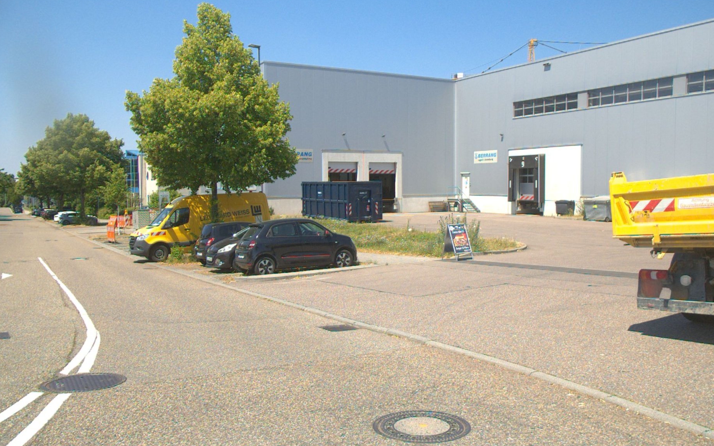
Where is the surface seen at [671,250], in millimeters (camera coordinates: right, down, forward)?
(3838, 327, 7591)

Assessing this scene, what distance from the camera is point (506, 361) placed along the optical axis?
22.9 feet

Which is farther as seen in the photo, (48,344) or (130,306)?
(130,306)

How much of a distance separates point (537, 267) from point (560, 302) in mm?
5322

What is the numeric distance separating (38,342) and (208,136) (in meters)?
15.7

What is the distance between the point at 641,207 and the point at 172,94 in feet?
58.1

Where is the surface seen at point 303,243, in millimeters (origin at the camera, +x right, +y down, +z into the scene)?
(-1538, 583, 18184)

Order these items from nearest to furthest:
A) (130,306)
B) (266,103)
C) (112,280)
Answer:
1. (130,306)
2. (112,280)
3. (266,103)

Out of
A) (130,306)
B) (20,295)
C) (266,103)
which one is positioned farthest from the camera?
(266,103)

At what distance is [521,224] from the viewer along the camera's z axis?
3438 centimetres

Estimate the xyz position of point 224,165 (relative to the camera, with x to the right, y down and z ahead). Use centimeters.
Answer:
(-506, -209, 2403)

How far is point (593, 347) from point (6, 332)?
815 cm

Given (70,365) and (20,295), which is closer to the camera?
(70,365)

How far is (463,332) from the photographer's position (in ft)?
28.0

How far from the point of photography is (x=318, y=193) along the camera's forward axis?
41.8 metres

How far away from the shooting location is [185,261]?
78.7 feet

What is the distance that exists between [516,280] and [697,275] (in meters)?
6.40

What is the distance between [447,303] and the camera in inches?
441

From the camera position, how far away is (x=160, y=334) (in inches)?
359

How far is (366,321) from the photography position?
9.87 m

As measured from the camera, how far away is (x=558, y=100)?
50628 millimetres

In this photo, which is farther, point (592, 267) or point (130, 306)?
point (592, 267)

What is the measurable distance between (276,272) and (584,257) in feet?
29.7
